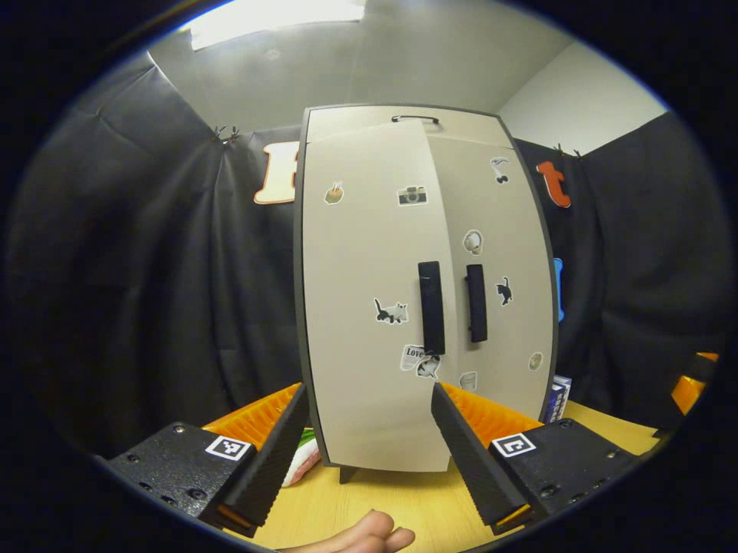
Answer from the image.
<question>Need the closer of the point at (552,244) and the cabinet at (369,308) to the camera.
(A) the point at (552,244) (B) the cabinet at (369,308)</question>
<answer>(B) the cabinet at (369,308)</answer>
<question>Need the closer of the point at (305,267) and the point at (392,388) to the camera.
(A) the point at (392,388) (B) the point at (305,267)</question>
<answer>(A) the point at (392,388)</answer>
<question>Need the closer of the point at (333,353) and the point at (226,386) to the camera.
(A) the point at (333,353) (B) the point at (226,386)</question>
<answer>(A) the point at (333,353)</answer>
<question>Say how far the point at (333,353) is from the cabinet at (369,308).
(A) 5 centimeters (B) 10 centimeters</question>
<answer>(B) 10 centimeters</answer>
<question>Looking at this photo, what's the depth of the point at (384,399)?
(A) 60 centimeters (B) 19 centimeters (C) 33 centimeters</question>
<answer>(C) 33 centimeters</answer>
